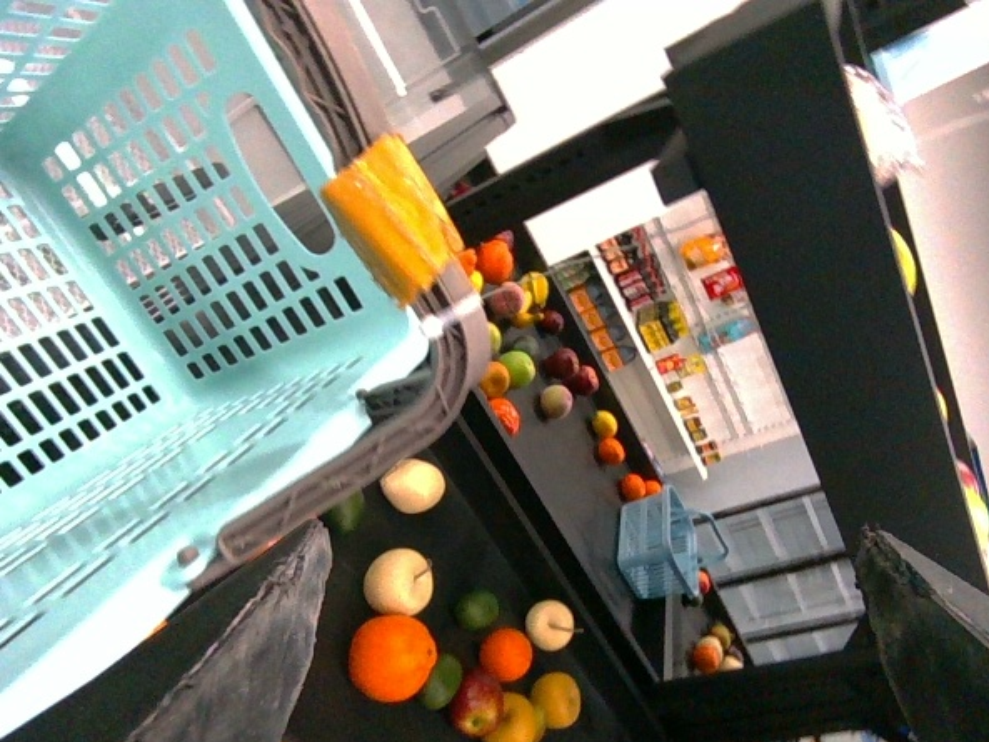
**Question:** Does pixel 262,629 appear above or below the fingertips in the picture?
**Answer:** Below

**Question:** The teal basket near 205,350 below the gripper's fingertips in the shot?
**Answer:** No

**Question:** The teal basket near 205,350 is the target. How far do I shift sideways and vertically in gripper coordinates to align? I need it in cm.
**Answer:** Left by 23.7 centimetres / down by 12.8 centimetres

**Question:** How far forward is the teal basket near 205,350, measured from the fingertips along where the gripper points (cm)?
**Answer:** Approx. 34.3 centimetres

